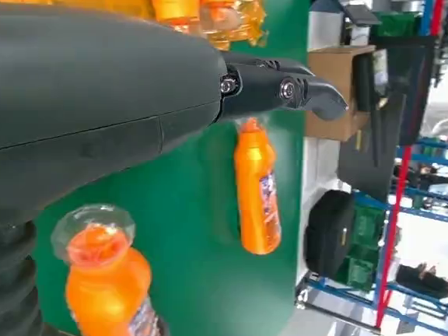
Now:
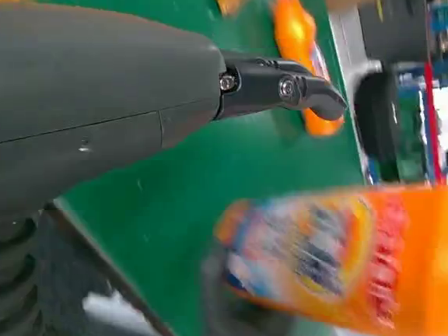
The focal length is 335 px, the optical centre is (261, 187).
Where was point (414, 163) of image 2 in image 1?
[365, 270]
